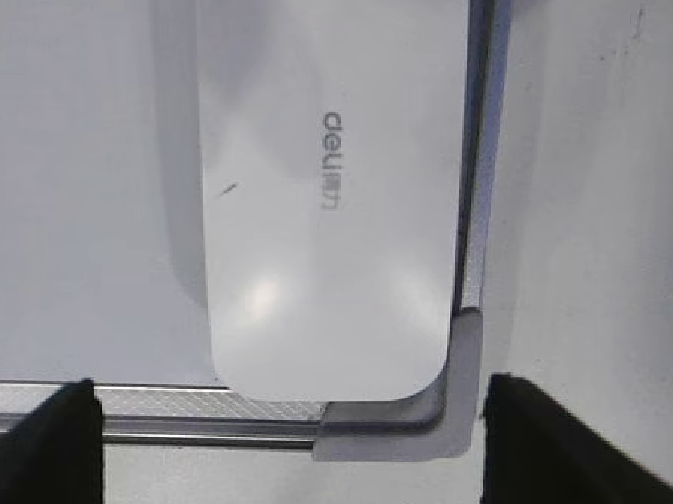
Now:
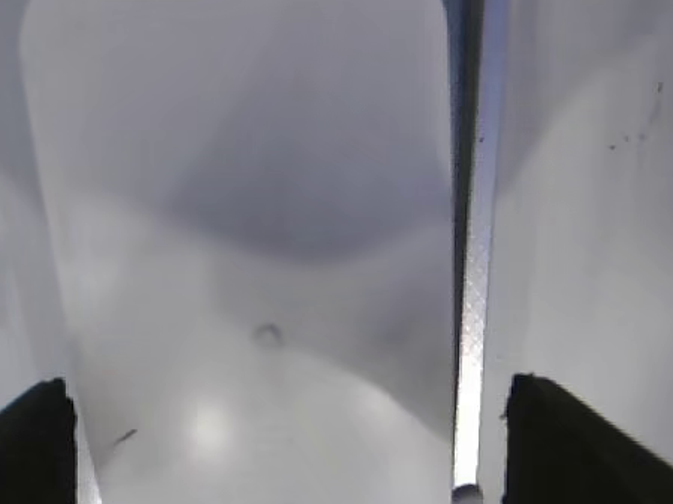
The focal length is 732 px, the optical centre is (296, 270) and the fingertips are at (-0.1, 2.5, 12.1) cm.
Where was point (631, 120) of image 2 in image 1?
[618, 37]
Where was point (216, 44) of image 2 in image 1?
out of view
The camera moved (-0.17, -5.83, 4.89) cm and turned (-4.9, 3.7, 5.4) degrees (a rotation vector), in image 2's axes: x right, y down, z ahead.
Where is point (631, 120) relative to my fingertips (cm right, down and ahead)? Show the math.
Same point in image 1: (618, 37)
Lens distortion: small
Without the rotation = (618, 37) rotated by (4.9, -3.7, -5.4) degrees = (546, -55)
Parallax in y = -55 − 120 = -175 px
Pixels from centre = -55 − 270 = -325 px
Depth = (focal length × move down − pixels from centre × move ahead) ÷ parallax = (732 × (-5.83) − (-325) × 4.89) ÷ (-175) = (-4267.56 − (-1589.25)) ÷ (-175) = -2678.31 ÷ (-175) = 15.3 cm
Right of the camera = (x − centre x) × depth ÷ focal length = (631 − 296) × 15.3 ÷ 732 = 7.0 cm
Down from the camera = (y − centre y) × depth ÷ focal length = (120 − 270) × 15.3 ÷ 732 = -3.1 cm
From the fingertips = (right, down, depth) − fingertips = (7.0, -3.1, 15.3) − (-0.1, 2.5, 12.1) = (7.1, -5.6, 3.2) cm
Would the fingertips close on that exact spot? no
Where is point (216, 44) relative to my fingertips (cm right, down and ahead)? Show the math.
Same point in image 1: out of view, so can't triangulate
Depth ≈ 10.4 cm
Right of the camera = (x − centre x) × depth ÷ focal length = (216 − 296) × 10.4 ÷ 732 = -1.1 cm
Down from the camera = (y − centre y) × depth ÷ focal length = (44 − 270) × 10.4 ÷ 732 = -3.2 cm
From the fingertips = (right, down, depth) − fingertips = (-1.1, -3.2, 10.4) − (-0.1, 2.5, 12.1) = (-1.0, -5.7, -1.7) cm
Would the fingertips close on that exact spot? no
